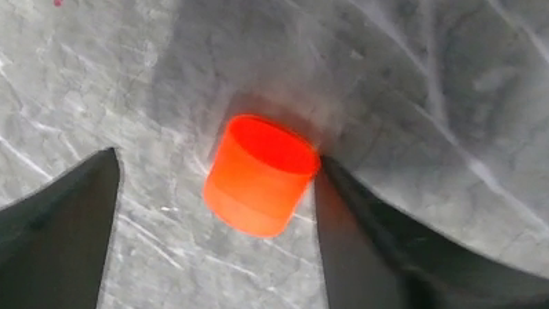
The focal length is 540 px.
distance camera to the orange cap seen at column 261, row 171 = 0.134 metres.
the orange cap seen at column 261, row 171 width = 0.025 metres.
